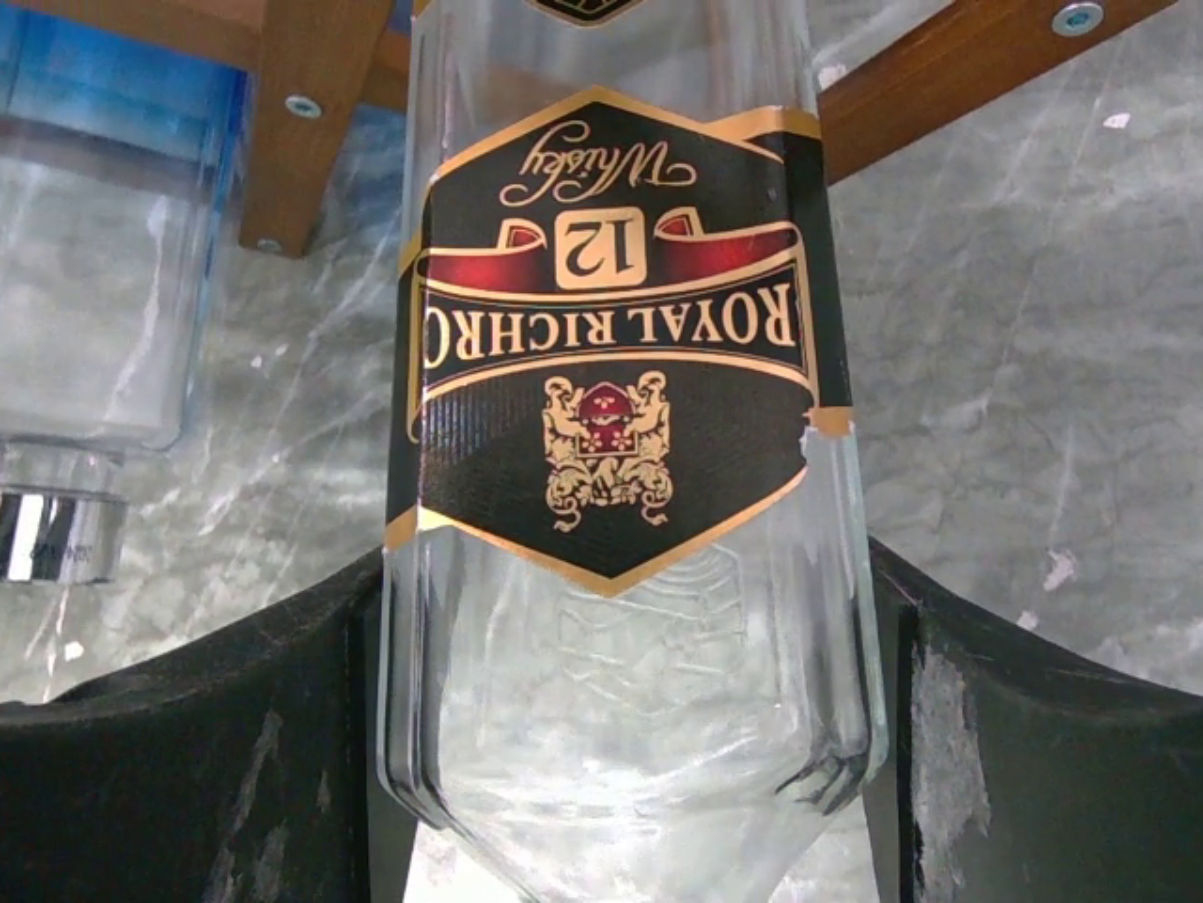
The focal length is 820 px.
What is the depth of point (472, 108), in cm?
11.6
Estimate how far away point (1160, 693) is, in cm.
7.5
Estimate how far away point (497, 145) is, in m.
0.114
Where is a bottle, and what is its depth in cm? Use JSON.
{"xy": [630, 697], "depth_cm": 9.6}
